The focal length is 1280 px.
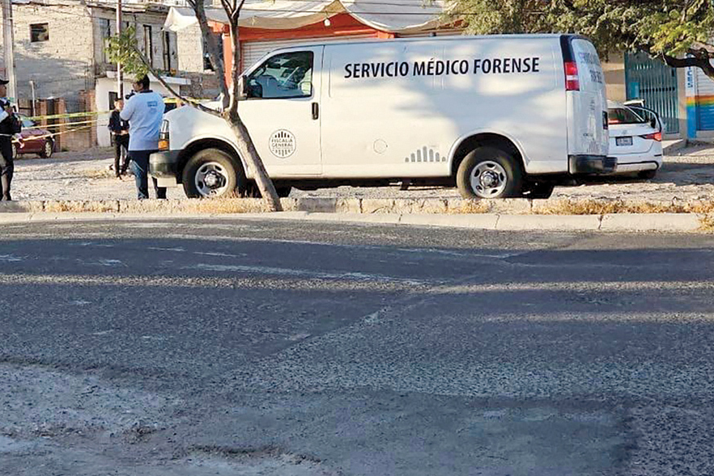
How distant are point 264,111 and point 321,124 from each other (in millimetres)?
826

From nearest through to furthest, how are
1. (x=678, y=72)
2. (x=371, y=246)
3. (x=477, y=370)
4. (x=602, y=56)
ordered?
(x=477, y=370) → (x=371, y=246) → (x=602, y=56) → (x=678, y=72)

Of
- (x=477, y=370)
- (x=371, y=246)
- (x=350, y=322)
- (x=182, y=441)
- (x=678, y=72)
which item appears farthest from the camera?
(x=678, y=72)

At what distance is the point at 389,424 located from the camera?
531 cm

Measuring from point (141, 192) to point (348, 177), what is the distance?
9.48 ft

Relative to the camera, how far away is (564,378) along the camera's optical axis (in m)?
5.94

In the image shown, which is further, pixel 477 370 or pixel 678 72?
pixel 678 72

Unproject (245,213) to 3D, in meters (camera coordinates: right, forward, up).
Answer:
(-1.33, 15.22, 0.29)

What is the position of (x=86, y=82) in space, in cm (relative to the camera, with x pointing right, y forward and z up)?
(-1236, 5827, 713)

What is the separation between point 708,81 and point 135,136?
2219 cm

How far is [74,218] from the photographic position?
15.3m

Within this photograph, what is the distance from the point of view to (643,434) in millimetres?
4973

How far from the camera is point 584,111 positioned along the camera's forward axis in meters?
15.3

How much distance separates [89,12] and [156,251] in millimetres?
49119

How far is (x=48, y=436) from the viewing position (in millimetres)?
5422

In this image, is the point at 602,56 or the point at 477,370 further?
the point at 602,56

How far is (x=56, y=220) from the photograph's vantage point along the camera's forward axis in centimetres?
1529

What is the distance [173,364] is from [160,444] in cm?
129

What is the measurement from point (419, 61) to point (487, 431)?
1101 cm

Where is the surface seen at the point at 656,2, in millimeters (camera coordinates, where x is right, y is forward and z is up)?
(5831, 24859, 4580)

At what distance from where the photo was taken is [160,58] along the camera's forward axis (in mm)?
63620

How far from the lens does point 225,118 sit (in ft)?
51.1

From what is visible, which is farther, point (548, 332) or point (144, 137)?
point (144, 137)
